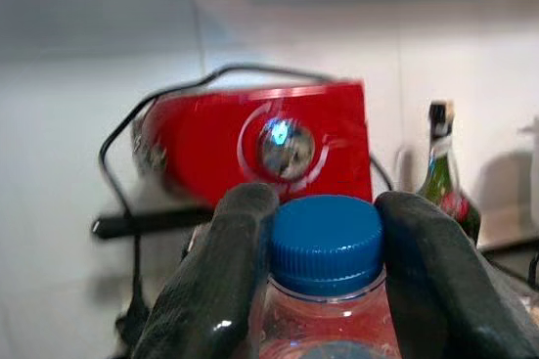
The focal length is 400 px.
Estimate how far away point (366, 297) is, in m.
0.087
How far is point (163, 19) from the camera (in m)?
0.486
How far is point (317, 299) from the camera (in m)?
0.085
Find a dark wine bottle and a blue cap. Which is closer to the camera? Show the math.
Dark wine bottle: pixel (441, 187), depth ≈ 52.1 cm
Blue cap: pixel (326, 250), depth ≈ 8.1 cm
Comparison: 8.1 < 52.1
Answer: blue cap
